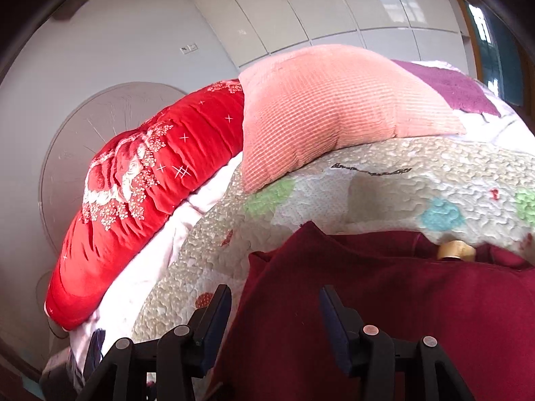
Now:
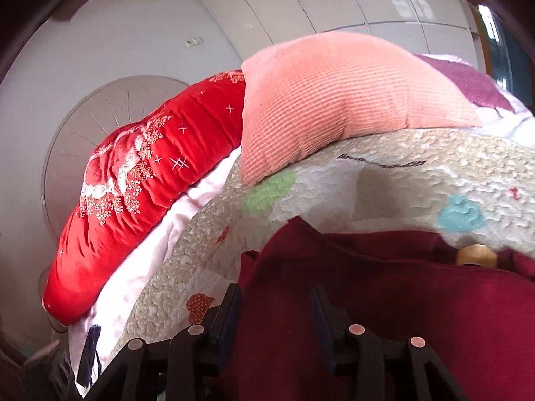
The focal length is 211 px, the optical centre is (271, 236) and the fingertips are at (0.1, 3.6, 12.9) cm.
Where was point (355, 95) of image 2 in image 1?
[347, 109]
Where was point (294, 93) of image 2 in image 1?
[292, 108]
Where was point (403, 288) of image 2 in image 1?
[398, 284]
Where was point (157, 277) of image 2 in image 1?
[164, 279]
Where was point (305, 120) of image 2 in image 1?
[302, 133]
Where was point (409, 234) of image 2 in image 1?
[397, 234]
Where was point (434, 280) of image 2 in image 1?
[425, 275]
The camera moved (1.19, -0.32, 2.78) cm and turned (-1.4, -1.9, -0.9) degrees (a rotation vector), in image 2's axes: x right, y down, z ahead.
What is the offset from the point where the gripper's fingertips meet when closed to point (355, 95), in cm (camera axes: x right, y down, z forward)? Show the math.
Same point in image 1: (347, 109)
Lens distortion: too large to triangulate
Depth: about 21.0 cm
Right of the camera: about 10.8 cm
Down from the camera: about -18.3 cm
From the fingertips = (right, down, depth) - fingertips = (10.8, -18.3, 21.0) - (0.1, 3.6, 12.9) = (10.7, -21.9, 8.1) cm
Between the fingers? no
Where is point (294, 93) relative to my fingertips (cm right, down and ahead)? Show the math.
Same point in image 1: (292, 108)
Lens distortion: too large to triangulate
Depth: about 23.0 cm
Right of the camera: about 3.1 cm
Down from the camera: about -18.9 cm
From the fingertips = (right, down, depth) - fingertips = (3.1, -18.9, 23.0) - (0.1, 3.6, 12.9) = (3.0, -22.5, 10.1) cm
Between the fingers? no
